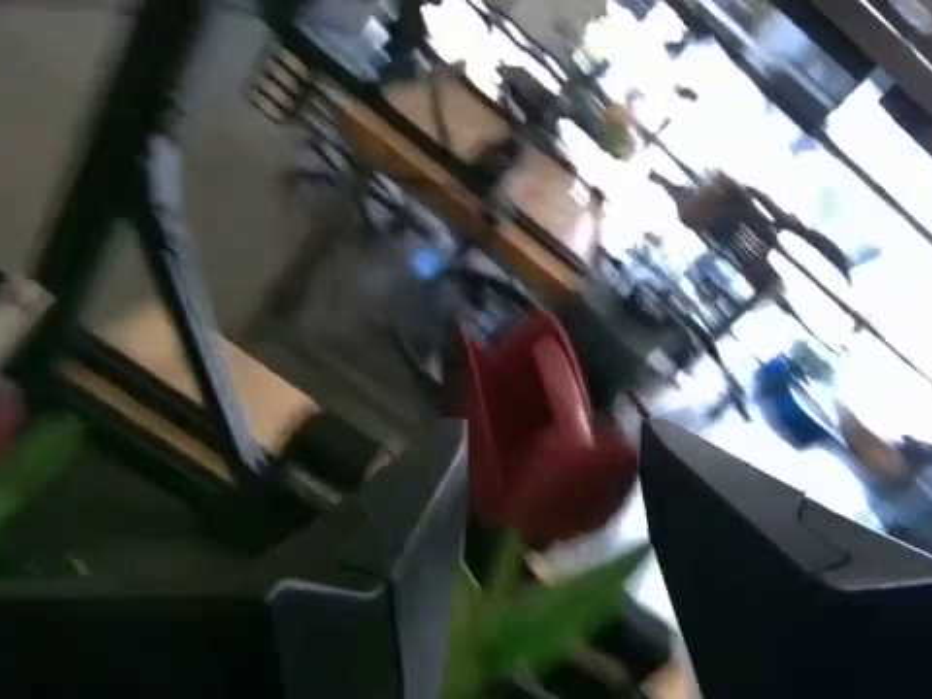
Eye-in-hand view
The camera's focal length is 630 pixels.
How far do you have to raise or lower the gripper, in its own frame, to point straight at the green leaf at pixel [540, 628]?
Down 124mm
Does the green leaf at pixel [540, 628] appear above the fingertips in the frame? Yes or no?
No
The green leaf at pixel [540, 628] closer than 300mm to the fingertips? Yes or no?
Yes
